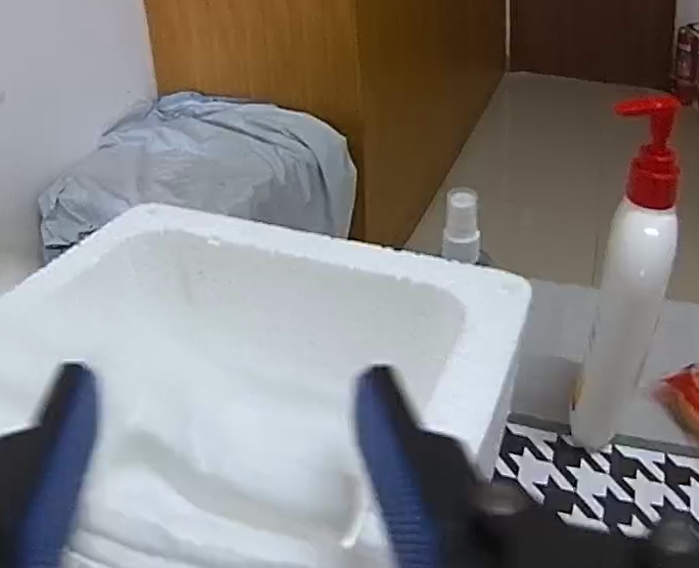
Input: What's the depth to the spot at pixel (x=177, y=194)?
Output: 119.1 cm
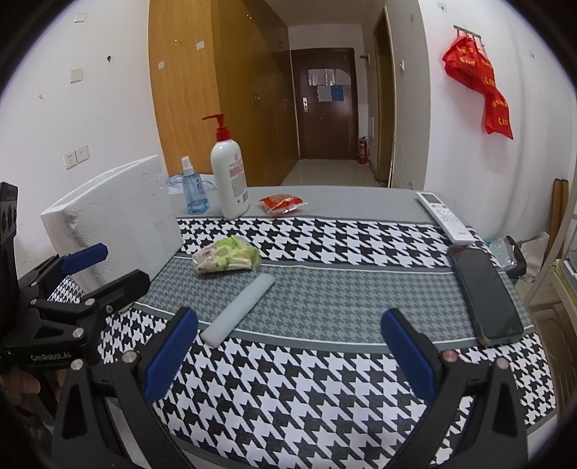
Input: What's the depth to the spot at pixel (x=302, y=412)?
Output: 13.4 cm
